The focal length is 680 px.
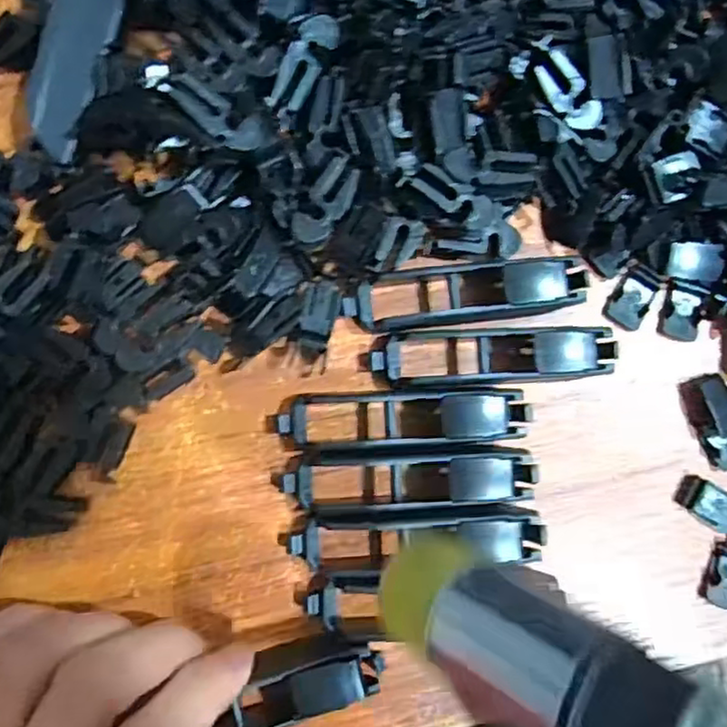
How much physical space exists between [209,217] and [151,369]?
0.154 feet

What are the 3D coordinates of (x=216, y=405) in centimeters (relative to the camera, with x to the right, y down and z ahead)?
(-4.5, 1.3, 20.7)

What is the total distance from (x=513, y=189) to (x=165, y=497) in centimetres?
13.9

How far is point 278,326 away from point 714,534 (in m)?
0.16

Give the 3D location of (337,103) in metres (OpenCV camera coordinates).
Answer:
(-0.008, -0.076, 0.198)

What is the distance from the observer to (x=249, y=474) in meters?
0.21

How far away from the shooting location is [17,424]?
7.48 inches

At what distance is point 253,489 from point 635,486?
12.3 centimetres

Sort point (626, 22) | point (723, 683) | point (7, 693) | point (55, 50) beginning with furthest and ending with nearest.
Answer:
point (723, 683) → point (626, 22) → point (55, 50) → point (7, 693)

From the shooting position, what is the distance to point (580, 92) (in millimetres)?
205

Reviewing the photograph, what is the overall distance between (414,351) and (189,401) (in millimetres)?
72

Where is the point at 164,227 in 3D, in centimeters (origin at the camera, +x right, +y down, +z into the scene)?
(-5.8, -4.0, 19.6)

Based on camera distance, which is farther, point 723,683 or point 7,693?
point 723,683

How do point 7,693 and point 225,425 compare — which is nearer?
point 7,693

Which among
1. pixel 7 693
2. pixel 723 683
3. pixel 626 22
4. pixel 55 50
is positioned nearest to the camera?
pixel 7 693

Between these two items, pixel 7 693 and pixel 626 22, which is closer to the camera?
pixel 7 693

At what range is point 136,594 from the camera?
20.2cm

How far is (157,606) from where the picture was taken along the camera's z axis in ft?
0.66

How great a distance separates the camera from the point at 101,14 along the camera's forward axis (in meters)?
0.19

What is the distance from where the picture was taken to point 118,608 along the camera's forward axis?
0.20m

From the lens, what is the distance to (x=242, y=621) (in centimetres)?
20.6

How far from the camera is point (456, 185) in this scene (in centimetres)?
19.8

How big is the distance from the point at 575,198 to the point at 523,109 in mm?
32
